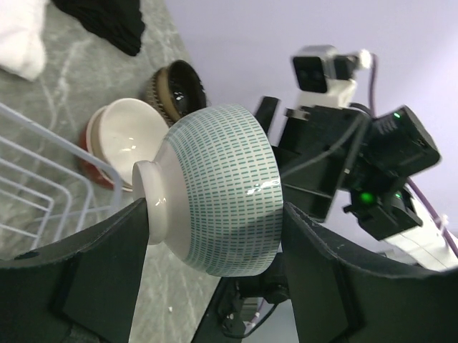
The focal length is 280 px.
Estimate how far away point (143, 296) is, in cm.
39.9
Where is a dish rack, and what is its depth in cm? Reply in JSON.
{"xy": [50, 201], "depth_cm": 32.0}
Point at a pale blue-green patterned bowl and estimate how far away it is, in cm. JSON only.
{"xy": [210, 187], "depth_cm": 13.0}
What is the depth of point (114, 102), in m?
0.322
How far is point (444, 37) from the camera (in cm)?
52.2
